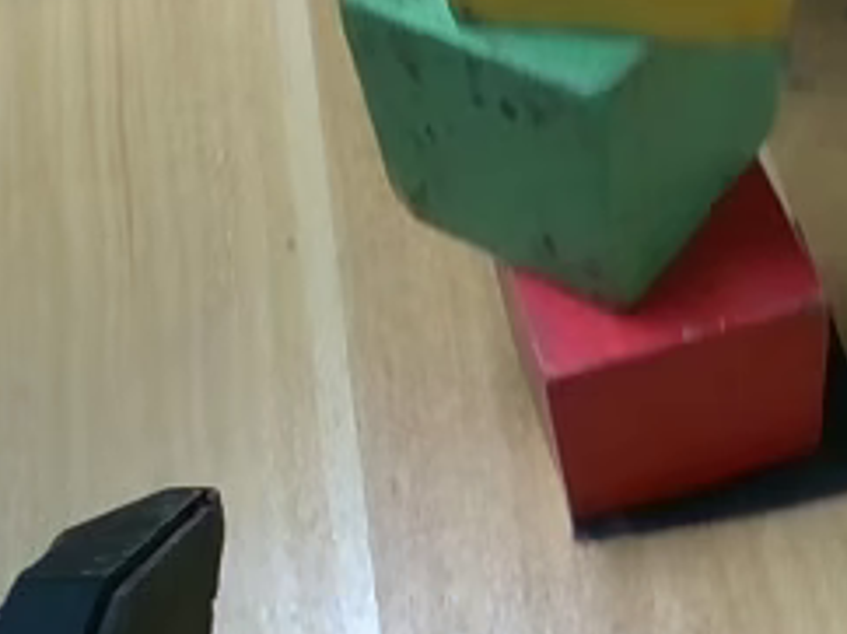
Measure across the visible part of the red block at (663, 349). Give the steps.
Physical size ≈ 3.8 cm
Edge pixels: (539, 390), (825, 298)
Apparent size = sqrt((825 - 539)^2 + (390 - 298)^2) = 300 px
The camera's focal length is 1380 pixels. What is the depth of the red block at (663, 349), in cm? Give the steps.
Distance from the camera = focal length * physical size / apparent size = 1380 * 3.8 / 300 = 17.5 cm
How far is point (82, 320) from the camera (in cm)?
24.4
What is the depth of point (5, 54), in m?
0.29
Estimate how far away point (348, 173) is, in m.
0.25
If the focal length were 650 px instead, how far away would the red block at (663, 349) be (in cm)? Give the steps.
Distance from the camera = focal length * physical size / apparent size = 650 * 3.8 / 300 = 8.2 cm
